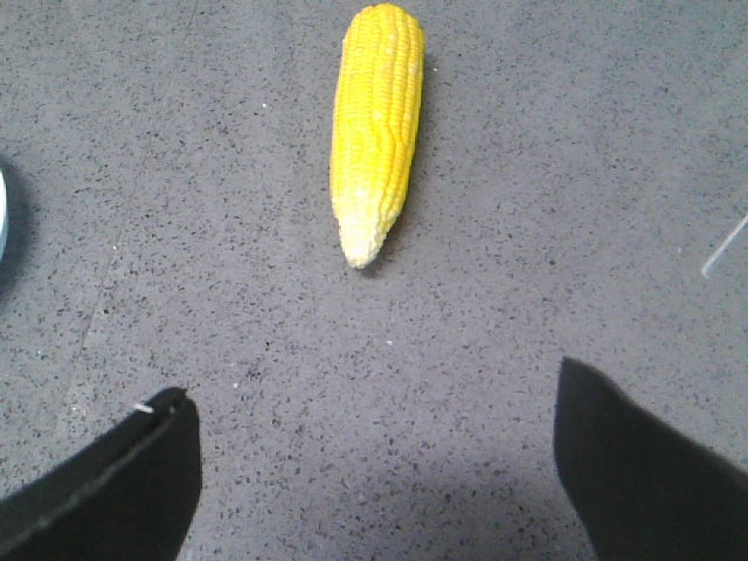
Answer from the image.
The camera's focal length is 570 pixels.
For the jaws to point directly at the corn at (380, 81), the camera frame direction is up.
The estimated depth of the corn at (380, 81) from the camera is 326 mm.
